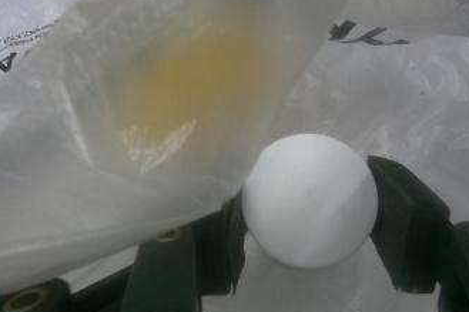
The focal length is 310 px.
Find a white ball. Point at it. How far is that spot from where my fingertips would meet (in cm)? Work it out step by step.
Where the fingertips would meet: at (303, 183), depth ≈ 11.4 cm
White ball: at (308, 187), depth ≈ 7.7 cm
Forward = object depth - fingertip depth = 7.7 - 11.4 = -3.7 cm
Right of the fingertips ≈ -0.2 cm
Down from the fingertips ≈ -0.1 cm
Distance = sqrt(forward^2 + right^2 + down^2) = sqrt((-3.7)^2 + (-0.2)^2 + (-0.1)^2) = 3.7 cm
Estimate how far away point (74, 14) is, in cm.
17.9
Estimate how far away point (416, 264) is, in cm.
7.1
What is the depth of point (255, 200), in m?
0.077
